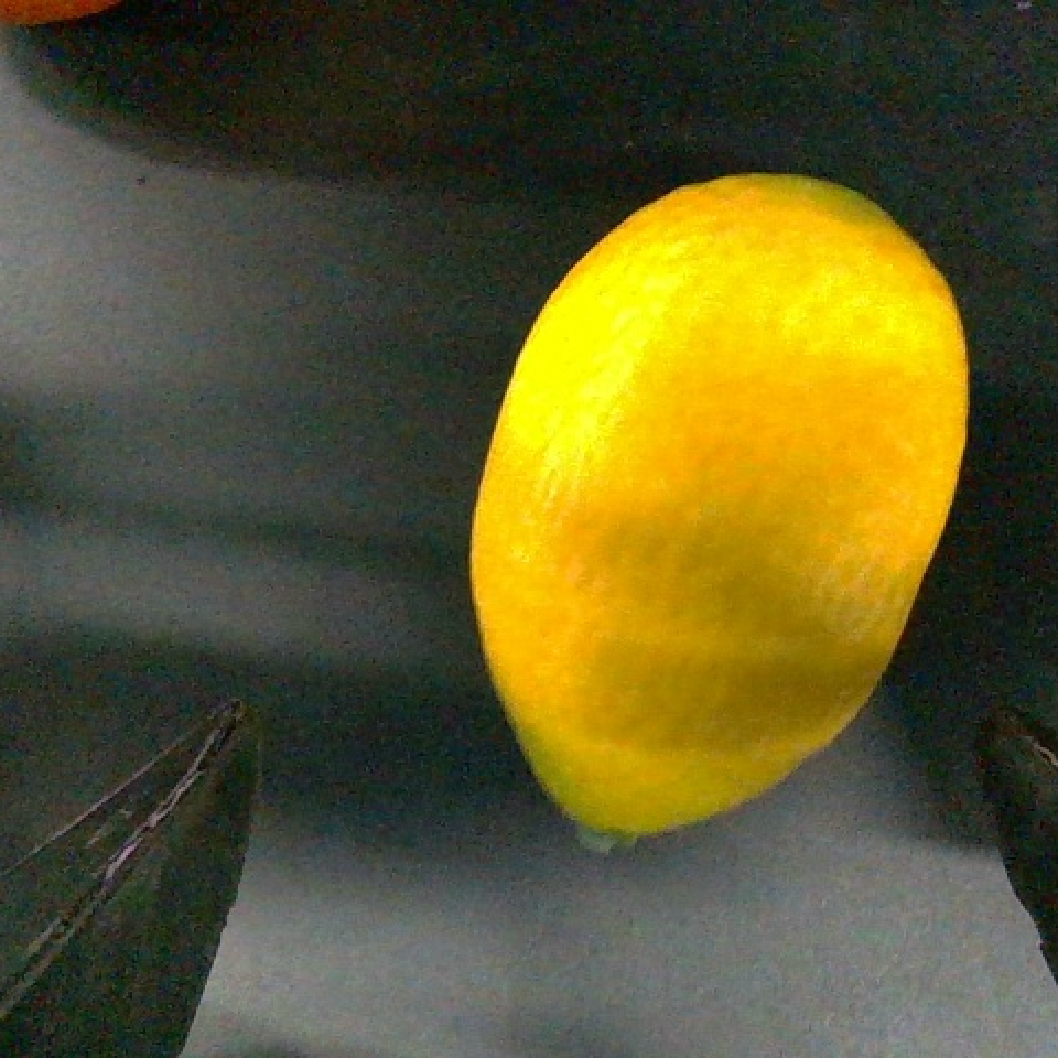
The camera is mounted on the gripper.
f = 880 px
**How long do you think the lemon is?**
7.8 cm

